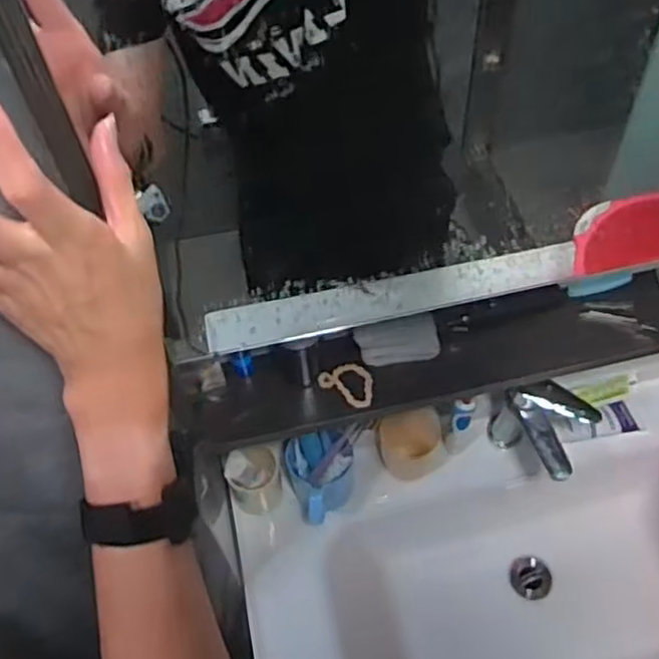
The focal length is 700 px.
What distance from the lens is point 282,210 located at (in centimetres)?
101.3

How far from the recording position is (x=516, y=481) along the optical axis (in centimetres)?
100.5

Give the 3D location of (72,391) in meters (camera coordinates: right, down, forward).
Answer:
(-0.144, 0.035, 0.396)

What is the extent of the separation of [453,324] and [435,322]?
2.0cm

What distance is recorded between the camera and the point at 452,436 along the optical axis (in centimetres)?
98.1

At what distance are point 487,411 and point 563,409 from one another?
15.7cm

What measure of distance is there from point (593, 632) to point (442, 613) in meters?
0.214

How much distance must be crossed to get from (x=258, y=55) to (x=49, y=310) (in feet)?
1.661

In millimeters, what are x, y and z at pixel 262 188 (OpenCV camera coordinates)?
(-95, -200, 996)

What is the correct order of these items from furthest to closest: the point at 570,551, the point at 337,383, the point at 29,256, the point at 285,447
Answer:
the point at 570,551, the point at 285,447, the point at 337,383, the point at 29,256

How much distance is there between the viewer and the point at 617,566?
99.7 centimetres

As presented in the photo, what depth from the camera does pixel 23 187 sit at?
0.308 m

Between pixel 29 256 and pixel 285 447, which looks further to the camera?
pixel 285 447

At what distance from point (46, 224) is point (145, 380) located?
0.109m

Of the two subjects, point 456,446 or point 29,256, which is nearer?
point 29,256

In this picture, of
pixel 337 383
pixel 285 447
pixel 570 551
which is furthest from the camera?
pixel 570 551

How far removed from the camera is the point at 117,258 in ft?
1.182

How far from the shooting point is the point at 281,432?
0.800m

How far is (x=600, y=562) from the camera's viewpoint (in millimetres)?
1000

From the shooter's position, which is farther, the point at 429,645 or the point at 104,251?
the point at 429,645

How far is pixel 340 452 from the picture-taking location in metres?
0.893

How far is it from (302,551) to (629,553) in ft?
1.519

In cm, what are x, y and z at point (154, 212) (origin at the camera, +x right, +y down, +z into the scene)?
(-14.7, -9.9, 59.2)
